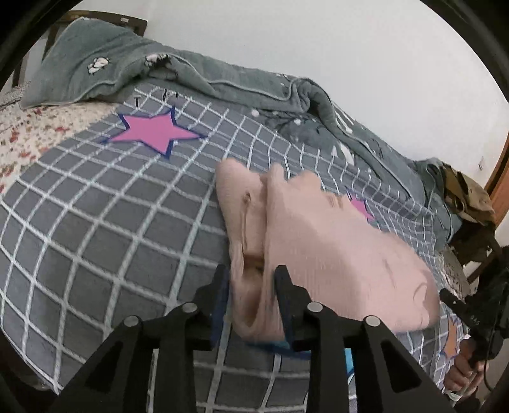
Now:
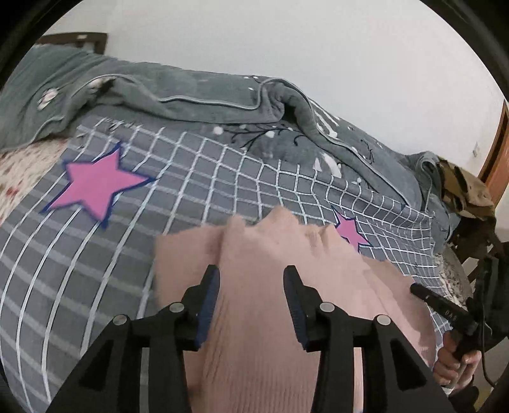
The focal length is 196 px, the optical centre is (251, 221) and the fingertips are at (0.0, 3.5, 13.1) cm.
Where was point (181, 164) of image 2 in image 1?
[225, 133]
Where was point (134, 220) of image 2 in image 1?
[192, 158]
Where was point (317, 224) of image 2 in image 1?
[334, 193]
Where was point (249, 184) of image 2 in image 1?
[279, 157]
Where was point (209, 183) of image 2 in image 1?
[248, 149]
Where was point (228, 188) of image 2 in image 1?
[263, 156]
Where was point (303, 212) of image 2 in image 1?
[322, 183]
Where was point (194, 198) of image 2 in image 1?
[238, 155]
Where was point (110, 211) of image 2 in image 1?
[170, 149]
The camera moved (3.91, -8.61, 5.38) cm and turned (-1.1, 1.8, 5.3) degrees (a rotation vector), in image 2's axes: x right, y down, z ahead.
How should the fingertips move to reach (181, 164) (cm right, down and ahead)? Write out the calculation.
Same point in image 1: (225, 133)
Lens distortion: too large to triangulate
Depth ≈ 32.2 cm
Right of the camera ≈ -12.4 cm
Down from the camera ≈ -10.2 cm
From the fingertips = (right, down, depth) - fingertips = (-12.4, -10.2, 32.2) - (0.0, 3.5, 13.1) = (-12.4, -13.7, 19.1) cm
Between the fingers? no
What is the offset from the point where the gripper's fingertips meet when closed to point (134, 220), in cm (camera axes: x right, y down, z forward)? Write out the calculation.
Same point in image 1: (192, 158)
Lens distortion: too large to triangulate
Depth ≈ 20.4 cm
Right of the camera ≈ -14.0 cm
Down from the camera ≈ -0.2 cm
From the fingertips = (right, down, depth) - fingertips = (-14.0, -0.2, 20.4) - (0.0, 3.5, 13.1) = (-14.0, -3.7, 7.3) cm
Between the fingers? no
